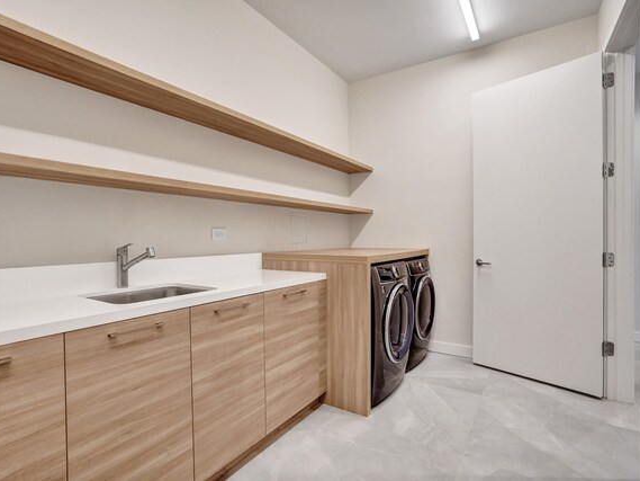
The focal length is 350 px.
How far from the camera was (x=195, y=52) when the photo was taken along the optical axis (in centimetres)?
211

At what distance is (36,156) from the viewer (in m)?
1.43

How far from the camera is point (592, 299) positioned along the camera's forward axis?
239 cm

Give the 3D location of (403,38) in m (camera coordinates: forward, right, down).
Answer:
(2.93, 0.70, -1.69)

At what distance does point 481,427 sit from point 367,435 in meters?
0.67

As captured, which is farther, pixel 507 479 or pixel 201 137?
pixel 201 137

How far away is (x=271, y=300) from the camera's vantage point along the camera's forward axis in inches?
71.6

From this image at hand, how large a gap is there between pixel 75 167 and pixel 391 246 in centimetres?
279

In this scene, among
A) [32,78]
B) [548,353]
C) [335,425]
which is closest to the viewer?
[32,78]

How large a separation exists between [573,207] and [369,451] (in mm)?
2093

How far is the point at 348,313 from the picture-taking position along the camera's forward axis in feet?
7.17

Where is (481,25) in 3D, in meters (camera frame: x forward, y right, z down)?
(2.75, 1.27, -1.69)

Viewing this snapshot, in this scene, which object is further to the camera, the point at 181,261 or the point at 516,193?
the point at 516,193

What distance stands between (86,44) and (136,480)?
73.3 inches

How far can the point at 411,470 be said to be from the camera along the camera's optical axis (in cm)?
164

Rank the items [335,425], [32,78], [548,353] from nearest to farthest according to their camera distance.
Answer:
[32,78]
[335,425]
[548,353]

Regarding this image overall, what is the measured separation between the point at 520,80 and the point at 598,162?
0.85 m

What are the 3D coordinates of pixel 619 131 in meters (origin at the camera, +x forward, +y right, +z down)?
(2.31, 1.95, -0.71)

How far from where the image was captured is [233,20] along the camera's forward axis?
2363mm

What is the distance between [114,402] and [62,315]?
339mm

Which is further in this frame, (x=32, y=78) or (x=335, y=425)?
(x=335, y=425)

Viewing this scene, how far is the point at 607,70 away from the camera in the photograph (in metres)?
2.35

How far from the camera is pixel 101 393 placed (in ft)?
3.67
